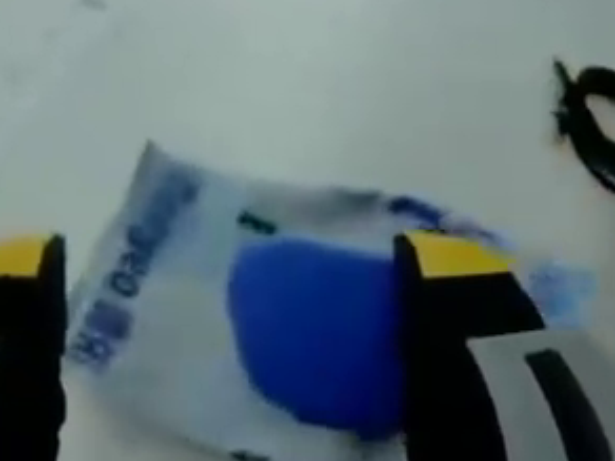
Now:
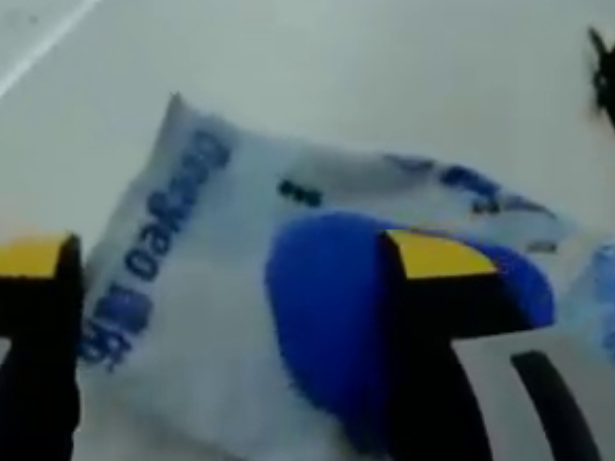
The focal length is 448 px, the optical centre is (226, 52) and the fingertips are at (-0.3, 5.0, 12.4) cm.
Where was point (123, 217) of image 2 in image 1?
[105, 246]
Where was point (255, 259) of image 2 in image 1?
[219, 280]
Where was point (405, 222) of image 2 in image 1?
[356, 246]
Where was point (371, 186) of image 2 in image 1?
[323, 216]
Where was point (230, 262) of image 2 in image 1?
[198, 282]
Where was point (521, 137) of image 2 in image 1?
[481, 167]
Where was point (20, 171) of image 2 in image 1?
[23, 206]
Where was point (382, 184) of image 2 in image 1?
[333, 214]
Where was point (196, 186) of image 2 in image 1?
[167, 219]
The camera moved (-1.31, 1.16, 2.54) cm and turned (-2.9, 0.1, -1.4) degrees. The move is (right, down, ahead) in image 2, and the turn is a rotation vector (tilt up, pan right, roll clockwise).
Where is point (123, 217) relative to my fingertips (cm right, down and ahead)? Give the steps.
Match in image 1: (105, 246)
Lens distortion: too large to triangulate
Depth by eye: about 14.7 cm
Right of the camera: about -3.6 cm
Down from the camera: about 5.8 cm
From the fingertips = (right, down, depth) - fingertips = (-3.6, 5.8, 14.7) - (-0.3, 5.0, 12.4) = (-3.3, 0.8, 2.3) cm
Is that point where the fingertips would close? no
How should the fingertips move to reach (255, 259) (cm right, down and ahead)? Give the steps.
Match in image 1: (219, 280)
Lens distortion: too large to triangulate
Depth by eye: about 13.3 cm
Right of the camera: about 0.9 cm
Down from the camera: about 6.7 cm
From the fingertips = (right, down, depth) - fingertips = (0.9, 6.7, 13.3) - (-0.3, 5.0, 12.4) = (1.2, 1.7, 0.9) cm
Is that point where the fingertips would close? maybe
